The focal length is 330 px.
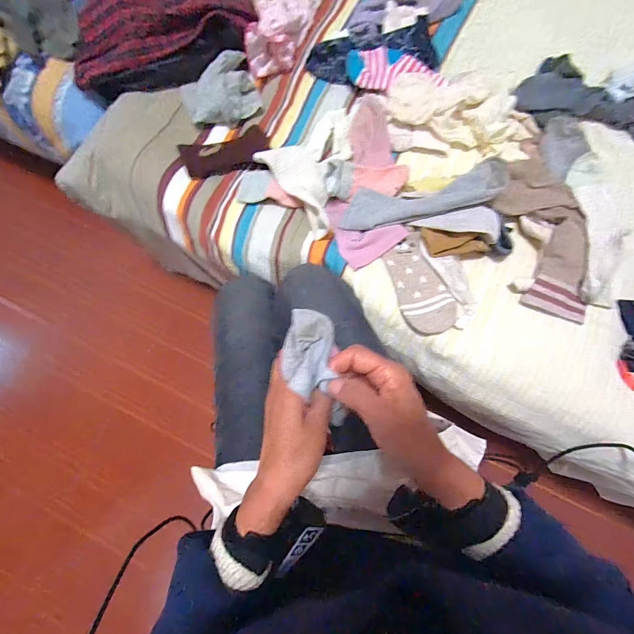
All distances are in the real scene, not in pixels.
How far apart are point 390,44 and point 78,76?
0.487m

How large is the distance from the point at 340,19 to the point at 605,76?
1.356 ft

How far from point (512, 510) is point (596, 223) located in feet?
1.337

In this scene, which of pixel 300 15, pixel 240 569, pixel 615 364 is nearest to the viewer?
pixel 240 569

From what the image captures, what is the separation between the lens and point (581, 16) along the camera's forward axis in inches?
21.40

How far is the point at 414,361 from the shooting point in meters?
0.496

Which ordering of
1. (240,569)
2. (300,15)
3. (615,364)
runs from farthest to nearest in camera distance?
(300,15) → (615,364) → (240,569)

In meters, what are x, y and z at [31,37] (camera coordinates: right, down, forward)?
(-0.466, -0.456, 0.548)

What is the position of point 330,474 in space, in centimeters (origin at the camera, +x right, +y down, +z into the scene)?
(1.6, 18.9, 39.5)

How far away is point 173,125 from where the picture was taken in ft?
1.716

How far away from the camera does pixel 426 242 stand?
475mm

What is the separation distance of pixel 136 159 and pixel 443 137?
1.502 ft

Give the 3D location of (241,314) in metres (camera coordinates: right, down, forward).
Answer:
(-0.109, -0.003, 0.478)

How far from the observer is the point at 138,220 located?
54.8cm

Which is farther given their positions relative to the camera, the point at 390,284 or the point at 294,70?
the point at 294,70

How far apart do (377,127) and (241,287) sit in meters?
0.318

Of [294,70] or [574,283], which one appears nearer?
[574,283]

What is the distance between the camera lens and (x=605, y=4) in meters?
0.548

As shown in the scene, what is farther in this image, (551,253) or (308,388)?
(551,253)

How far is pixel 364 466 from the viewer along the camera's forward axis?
1.301ft

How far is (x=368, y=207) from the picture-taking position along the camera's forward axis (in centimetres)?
48.8

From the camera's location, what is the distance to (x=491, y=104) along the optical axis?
482mm

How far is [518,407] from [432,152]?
39.4 cm
